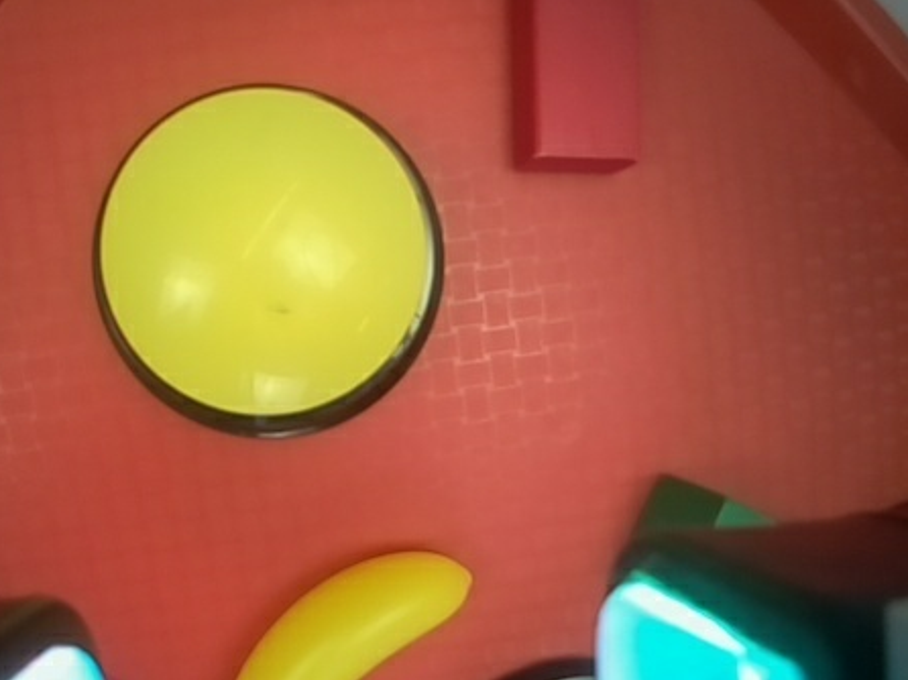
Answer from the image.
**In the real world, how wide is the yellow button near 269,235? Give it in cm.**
roughly 7.3 centimetres

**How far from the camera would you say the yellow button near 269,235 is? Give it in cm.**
roughly 13.9 centimetres

